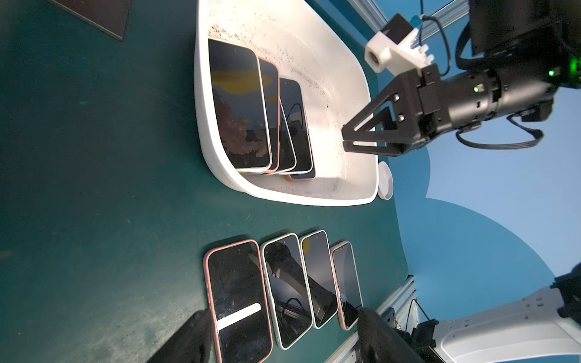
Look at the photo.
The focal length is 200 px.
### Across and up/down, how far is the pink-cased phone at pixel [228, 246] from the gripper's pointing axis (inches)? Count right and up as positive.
(-2.8, -3.0)

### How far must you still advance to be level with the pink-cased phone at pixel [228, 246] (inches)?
5.3

